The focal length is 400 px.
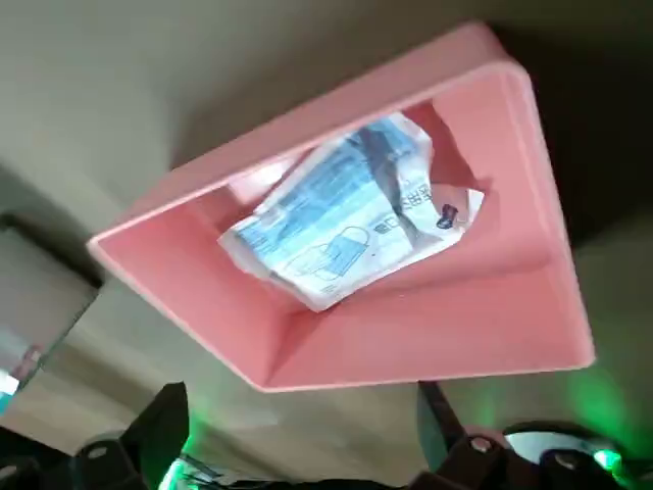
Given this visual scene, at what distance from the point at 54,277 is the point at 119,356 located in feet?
0.882

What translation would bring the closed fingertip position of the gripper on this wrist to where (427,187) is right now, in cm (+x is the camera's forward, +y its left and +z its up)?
(13.9, -8.2, 9.9)

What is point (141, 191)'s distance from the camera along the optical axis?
400 mm

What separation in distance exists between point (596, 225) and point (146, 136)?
386mm

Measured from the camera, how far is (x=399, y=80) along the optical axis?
208 mm

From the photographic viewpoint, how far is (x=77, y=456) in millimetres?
94

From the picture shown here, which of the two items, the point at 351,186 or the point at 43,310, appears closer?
the point at 351,186

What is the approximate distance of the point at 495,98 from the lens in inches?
10.29

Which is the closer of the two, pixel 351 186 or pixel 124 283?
pixel 351 186

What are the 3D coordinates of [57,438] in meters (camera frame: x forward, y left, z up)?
(1.357, 0.935, -0.664)

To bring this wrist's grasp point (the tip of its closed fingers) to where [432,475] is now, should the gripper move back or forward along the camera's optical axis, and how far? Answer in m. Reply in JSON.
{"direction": "back", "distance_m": 0.077}

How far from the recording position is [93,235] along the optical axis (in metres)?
0.472

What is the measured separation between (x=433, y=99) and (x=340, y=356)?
26.1 centimetres

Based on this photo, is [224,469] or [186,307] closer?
[186,307]

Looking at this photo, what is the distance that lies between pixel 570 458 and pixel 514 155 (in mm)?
243

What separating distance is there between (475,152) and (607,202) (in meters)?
0.109

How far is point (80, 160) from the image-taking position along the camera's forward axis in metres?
0.388

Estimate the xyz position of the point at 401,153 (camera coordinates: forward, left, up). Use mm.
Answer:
(286, -53, 67)

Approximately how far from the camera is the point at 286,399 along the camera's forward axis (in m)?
0.692

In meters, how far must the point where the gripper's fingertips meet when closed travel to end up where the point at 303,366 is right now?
0.278

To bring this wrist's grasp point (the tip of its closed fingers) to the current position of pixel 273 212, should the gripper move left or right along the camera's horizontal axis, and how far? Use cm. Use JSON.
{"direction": "left", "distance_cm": 4.0}

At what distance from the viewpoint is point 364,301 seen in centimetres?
44.0

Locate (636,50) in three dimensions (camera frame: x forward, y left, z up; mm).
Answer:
(227, -178, 113)

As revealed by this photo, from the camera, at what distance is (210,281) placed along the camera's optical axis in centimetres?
39.8

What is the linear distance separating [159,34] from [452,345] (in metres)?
0.339

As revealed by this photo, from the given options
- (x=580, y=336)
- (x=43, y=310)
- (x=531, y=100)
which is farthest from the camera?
(x=43, y=310)

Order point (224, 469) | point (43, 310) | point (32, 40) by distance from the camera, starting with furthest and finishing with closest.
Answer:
1. point (224, 469)
2. point (43, 310)
3. point (32, 40)
